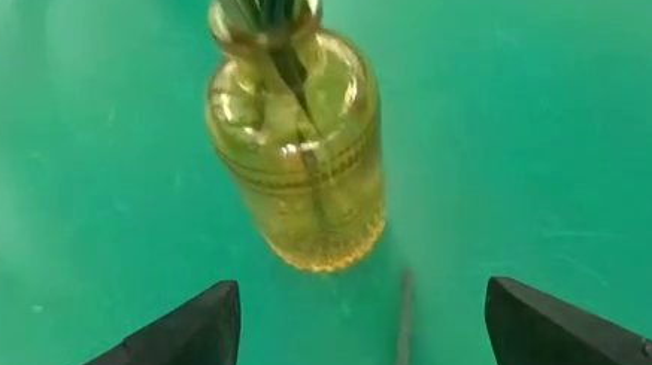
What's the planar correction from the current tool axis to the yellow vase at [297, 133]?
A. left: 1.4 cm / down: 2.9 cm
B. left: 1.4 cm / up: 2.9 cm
B

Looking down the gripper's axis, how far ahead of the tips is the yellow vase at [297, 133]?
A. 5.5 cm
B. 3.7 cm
A

